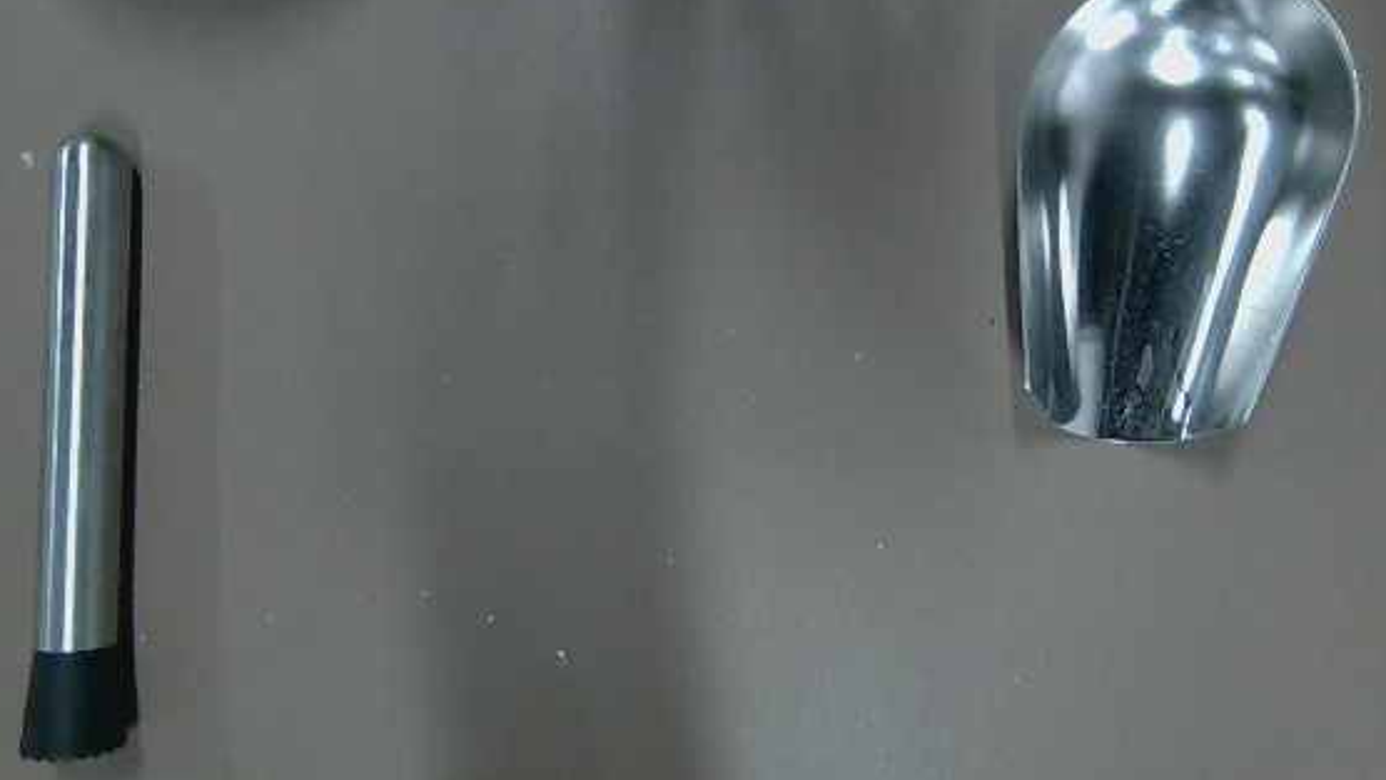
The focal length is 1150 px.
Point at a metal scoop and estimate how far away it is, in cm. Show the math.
Position in the image: (1190, 138)
Edge pixels: (1046, 55), (1345, 167)
Span in pixels = √((1345 - 1046)² + (167 - 55)²) = 319 px
True span ≈ 9.3 cm
Distance = focal length · true span / span in pixels = 1150 · 9.3 / 319 = 33.5 cm
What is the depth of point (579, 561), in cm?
38.7
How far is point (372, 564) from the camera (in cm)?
39.3
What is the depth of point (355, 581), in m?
0.393
